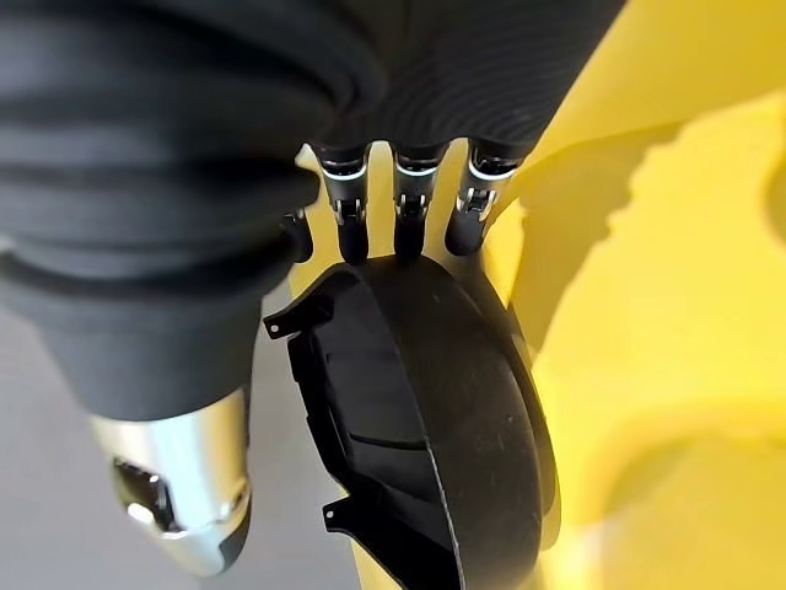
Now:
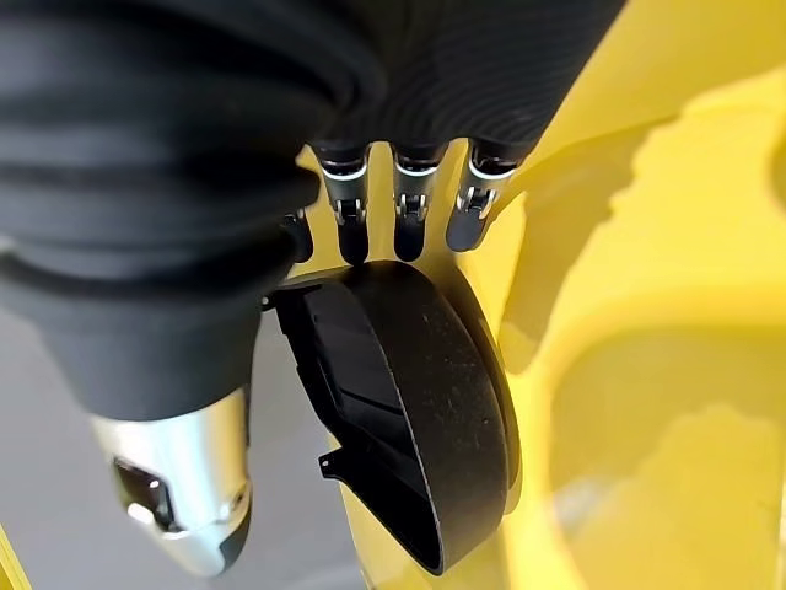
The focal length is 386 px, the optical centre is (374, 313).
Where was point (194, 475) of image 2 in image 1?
on the gripper
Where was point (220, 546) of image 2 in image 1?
on the gripper
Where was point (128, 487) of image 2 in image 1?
on the gripper
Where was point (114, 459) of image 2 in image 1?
on the gripper
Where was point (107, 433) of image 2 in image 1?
on the gripper
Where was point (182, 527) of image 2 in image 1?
on the gripper
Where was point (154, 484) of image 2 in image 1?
on the gripper
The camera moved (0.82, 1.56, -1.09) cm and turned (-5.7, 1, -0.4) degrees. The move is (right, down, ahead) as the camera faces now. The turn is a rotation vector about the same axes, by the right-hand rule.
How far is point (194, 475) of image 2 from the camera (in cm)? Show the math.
In image 1: it moves with the camera, so can't triangulate
Depth by eye ≈ 7.3 cm
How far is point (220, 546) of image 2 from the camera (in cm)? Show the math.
In image 1: it moves with the camera, so can't triangulate
Depth by eye ≈ 8.6 cm
